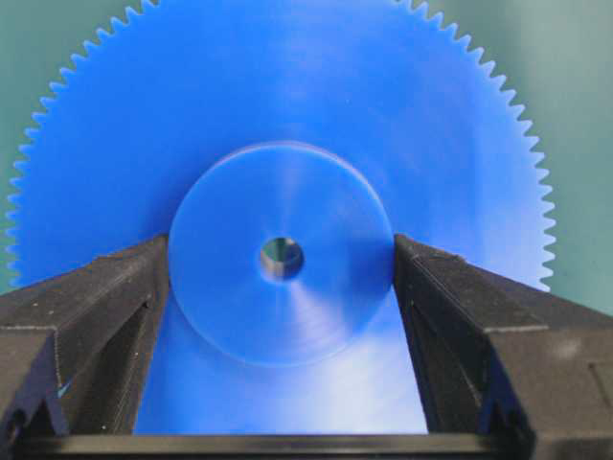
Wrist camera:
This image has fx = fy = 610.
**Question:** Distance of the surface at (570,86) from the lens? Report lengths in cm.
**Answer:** 27.8 centimetres

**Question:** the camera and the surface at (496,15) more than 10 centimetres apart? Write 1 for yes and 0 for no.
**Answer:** 1

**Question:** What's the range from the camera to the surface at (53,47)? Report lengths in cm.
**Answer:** 32.7 centimetres

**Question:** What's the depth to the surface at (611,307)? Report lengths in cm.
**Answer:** 27.0 centimetres

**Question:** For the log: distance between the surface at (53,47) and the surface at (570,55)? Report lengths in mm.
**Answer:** 262 millimetres

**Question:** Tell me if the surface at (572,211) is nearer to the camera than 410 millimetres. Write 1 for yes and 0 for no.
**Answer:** 1

